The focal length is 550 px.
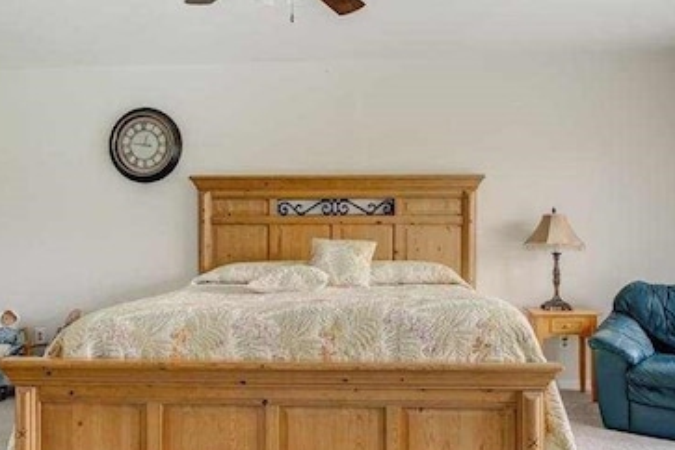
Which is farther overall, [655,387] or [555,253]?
[555,253]

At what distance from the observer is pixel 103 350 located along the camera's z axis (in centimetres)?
232

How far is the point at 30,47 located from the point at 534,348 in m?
3.99

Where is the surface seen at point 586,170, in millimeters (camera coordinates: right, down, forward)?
(1929, -420, 4230)

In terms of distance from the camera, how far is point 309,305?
238 cm

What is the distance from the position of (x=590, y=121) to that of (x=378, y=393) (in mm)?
3091

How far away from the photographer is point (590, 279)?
13.8 ft

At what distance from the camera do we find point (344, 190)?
14.1 ft

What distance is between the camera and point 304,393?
7.26 feet

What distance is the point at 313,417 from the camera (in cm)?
222

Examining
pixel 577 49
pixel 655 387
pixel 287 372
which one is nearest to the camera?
pixel 287 372

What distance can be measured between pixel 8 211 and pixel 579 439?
4.58 m

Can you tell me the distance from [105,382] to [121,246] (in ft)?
7.99

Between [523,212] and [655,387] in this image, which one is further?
[523,212]

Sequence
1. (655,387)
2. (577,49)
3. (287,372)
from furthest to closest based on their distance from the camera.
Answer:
1. (577,49)
2. (655,387)
3. (287,372)

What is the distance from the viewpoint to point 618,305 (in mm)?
3624

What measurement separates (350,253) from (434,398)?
5.62ft

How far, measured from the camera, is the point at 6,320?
4317 mm

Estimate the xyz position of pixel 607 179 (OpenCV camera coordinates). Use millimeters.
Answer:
(2085, -348, 4219)

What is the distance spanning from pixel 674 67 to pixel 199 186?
3757 mm

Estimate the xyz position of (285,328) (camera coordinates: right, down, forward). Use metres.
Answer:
(-0.21, 0.43, 2.30)

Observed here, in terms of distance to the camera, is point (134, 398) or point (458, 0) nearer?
point (134, 398)

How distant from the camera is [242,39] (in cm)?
395
